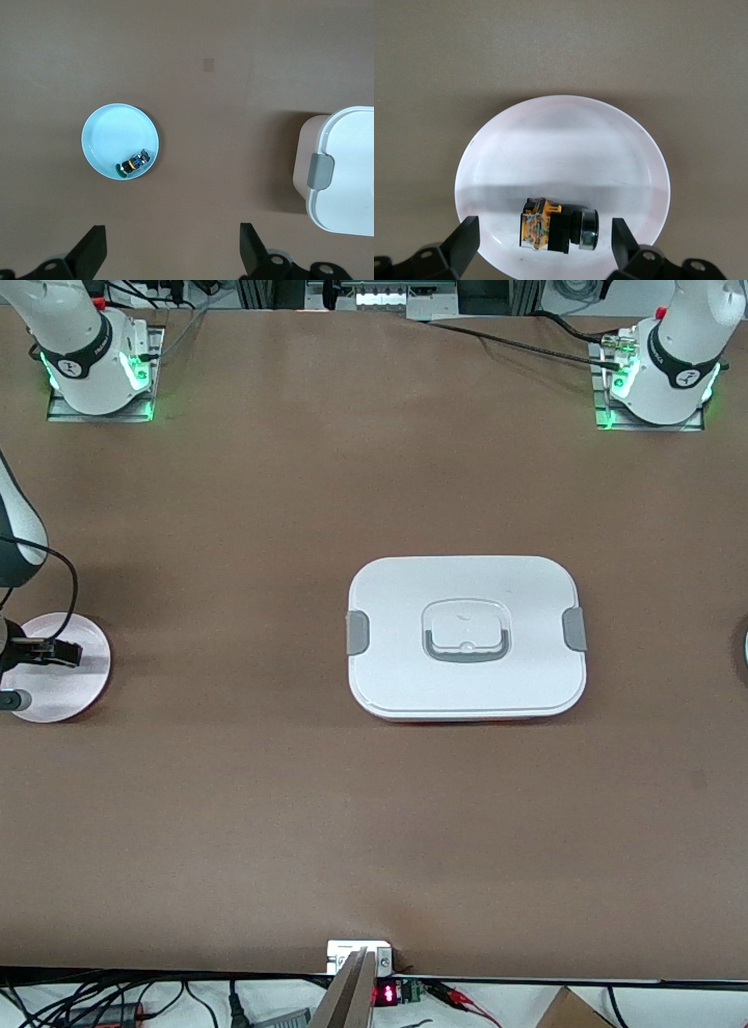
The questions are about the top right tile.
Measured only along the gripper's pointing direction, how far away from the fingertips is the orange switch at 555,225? 0.9in
